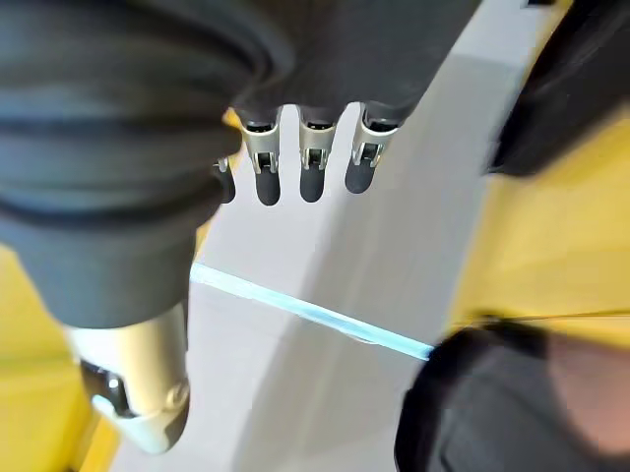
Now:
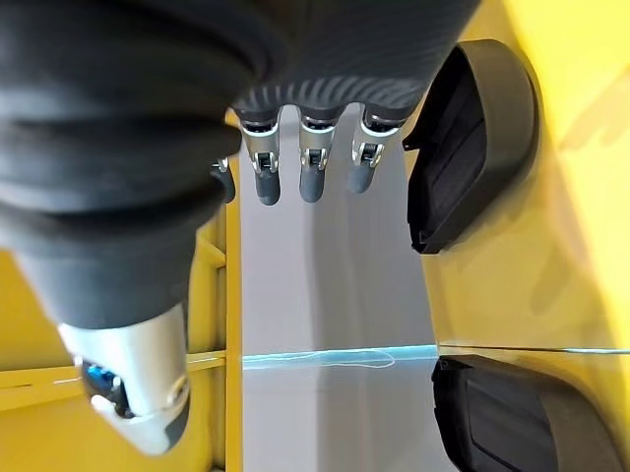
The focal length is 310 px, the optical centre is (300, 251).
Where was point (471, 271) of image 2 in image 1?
[577, 192]
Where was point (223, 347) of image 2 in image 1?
hidden
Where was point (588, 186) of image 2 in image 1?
out of view
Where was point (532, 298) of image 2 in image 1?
out of view
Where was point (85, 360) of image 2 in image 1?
on the gripper
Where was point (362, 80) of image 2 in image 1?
on the gripper
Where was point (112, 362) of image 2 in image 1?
on the gripper
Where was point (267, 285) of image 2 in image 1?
[275, 209]
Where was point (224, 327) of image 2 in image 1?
hidden
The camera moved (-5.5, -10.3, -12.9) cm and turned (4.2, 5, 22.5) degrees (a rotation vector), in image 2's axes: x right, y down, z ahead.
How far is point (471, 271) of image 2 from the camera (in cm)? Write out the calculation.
In image 1: (577, 192)
Lens distortion: small
Without the rotation = (577, 192) rotated by (-4.2, -5, -22.5) degrees = (492, 130)
Shift in y = 130 - 271 = -141 px
Pixels from centre = 130 - 251 = -121 px
Depth = (focal length * move down - pixels from centre * move ahead) / shift = (310 * (-10.3) - (-121) * (-12.9)) / (-141) = (-3193 - 1560.9) / (-141) = -4753.9 / (-141) = 33.7 cm
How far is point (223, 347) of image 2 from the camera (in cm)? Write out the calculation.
In image 1: hidden, so can't triangulate
Depth ~ 53.2 cm
